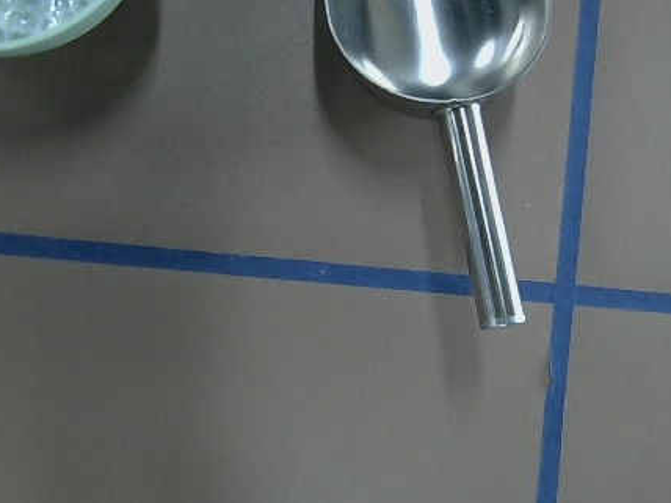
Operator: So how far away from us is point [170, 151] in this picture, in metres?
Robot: around 0.339 m
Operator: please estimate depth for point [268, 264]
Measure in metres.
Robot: around 0.341 m
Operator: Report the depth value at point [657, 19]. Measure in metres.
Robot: around 0.356 m
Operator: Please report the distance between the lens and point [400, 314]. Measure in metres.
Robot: around 0.344 m
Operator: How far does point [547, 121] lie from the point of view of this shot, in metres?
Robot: around 0.351 m
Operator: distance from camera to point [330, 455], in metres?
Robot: around 0.340 m
